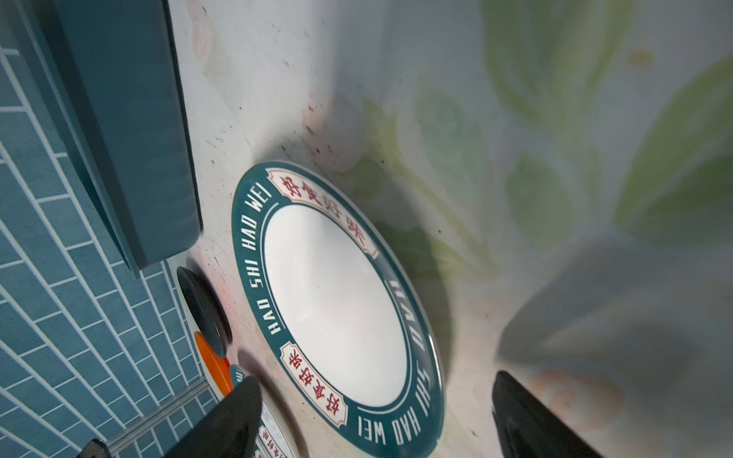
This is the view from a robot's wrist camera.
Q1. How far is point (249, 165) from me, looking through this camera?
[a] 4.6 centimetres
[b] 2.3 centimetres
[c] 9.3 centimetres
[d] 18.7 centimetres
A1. [d] 18.7 centimetres

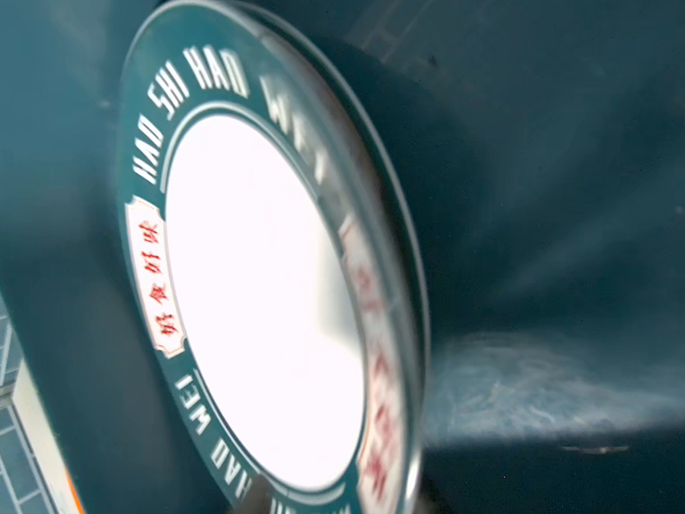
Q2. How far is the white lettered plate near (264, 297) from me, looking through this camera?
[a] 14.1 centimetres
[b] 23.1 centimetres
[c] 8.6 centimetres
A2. [a] 14.1 centimetres

